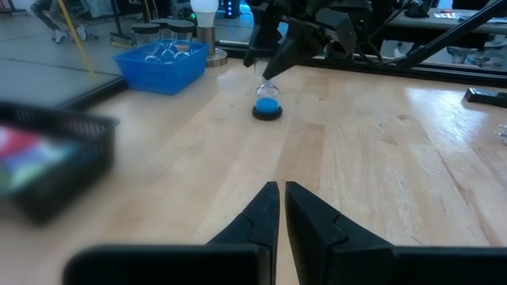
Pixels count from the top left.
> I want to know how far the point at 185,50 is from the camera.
47.0 centimetres
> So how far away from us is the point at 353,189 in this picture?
25.6 centimetres
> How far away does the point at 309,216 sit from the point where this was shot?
7.3 centimetres
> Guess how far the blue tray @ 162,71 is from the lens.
41.0 centimetres
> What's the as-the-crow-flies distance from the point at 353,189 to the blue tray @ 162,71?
33.2 centimetres
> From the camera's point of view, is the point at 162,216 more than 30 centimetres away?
no
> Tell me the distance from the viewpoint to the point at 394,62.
55.9 centimetres
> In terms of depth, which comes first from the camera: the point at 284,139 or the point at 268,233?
the point at 268,233
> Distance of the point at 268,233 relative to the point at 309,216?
1.6 centimetres
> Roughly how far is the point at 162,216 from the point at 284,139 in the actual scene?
17.6 centimetres
